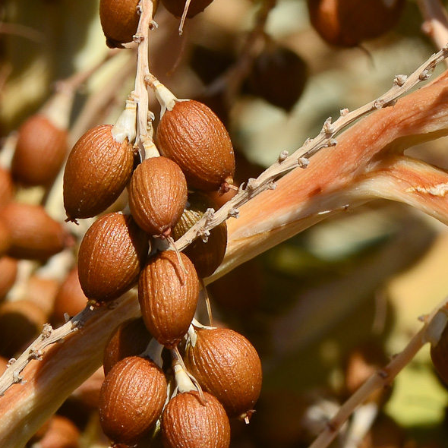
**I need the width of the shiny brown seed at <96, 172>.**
Close to 1 centimetre.

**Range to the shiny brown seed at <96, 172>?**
I'd say 23 centimetres.

